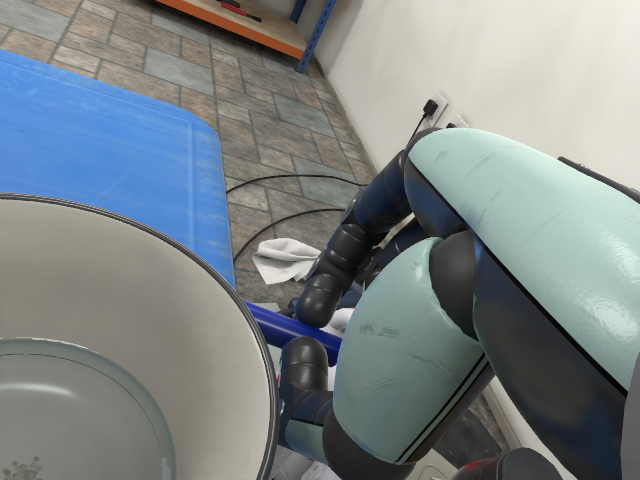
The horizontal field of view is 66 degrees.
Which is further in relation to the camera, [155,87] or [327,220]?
[155,87]

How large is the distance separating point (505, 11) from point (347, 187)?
648 millimetres

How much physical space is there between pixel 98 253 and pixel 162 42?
73.51 inches

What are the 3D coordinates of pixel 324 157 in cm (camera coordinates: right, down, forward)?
(1.5, -27.8, 165.0)

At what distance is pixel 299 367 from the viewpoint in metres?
0.149

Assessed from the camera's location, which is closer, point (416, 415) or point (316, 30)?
point (416, 415)

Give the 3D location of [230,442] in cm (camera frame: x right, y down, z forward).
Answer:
(-2.2, 5.0, 12.1)

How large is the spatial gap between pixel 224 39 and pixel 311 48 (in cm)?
37.9

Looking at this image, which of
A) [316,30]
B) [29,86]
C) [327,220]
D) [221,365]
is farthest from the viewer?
[316,30]

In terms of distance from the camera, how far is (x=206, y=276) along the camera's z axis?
0.444ft

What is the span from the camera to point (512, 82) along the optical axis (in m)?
1.210

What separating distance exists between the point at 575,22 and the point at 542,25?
9.7 cm

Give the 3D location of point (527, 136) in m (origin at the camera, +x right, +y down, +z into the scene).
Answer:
(0.478, -0.239, 1.130)

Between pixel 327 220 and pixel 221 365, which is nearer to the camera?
pixel 221 365

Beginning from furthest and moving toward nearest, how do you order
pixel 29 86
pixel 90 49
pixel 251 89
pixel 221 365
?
pixel 251 89 → pixel 90 49 → pixel 29 86 → pixel 221 365

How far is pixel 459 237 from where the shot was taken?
0.091 metres

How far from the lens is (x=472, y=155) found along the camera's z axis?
104 mm

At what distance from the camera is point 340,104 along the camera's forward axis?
2082mm

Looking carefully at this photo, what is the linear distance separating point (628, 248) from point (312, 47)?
7.446 feet

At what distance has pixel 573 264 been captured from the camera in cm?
6.7

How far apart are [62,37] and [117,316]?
1.621 metres

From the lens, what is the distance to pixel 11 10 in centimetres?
145.1

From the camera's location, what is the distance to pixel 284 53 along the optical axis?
7.758ft
